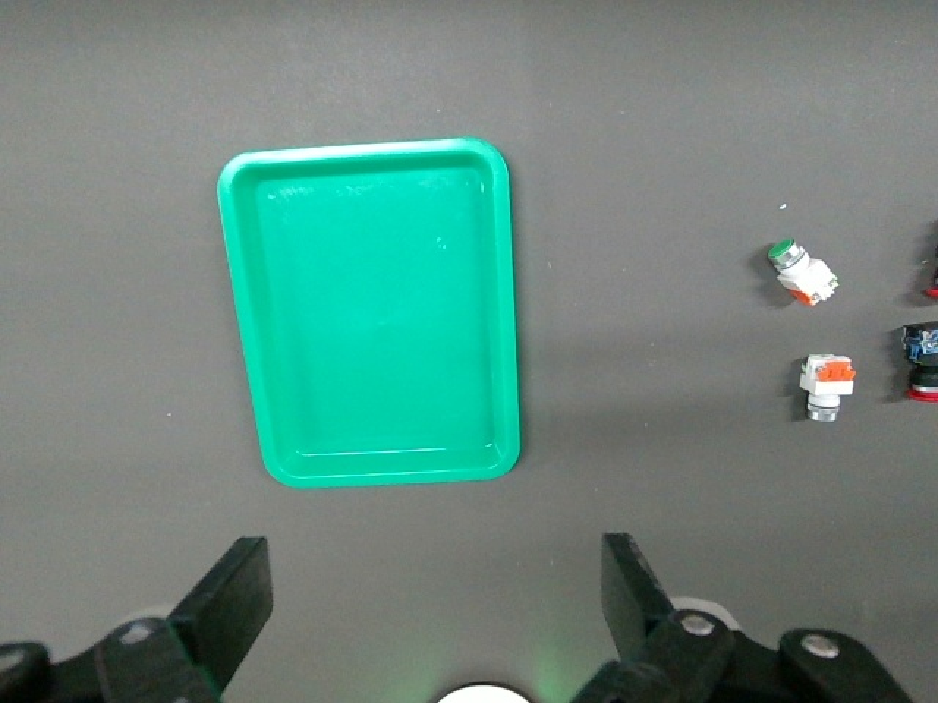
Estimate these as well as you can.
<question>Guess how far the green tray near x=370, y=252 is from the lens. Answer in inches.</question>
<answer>About 21.7 inches.</answer>
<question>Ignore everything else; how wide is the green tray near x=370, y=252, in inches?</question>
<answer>The green tray near x=370, y=252: about 10.4 inches.</answer>
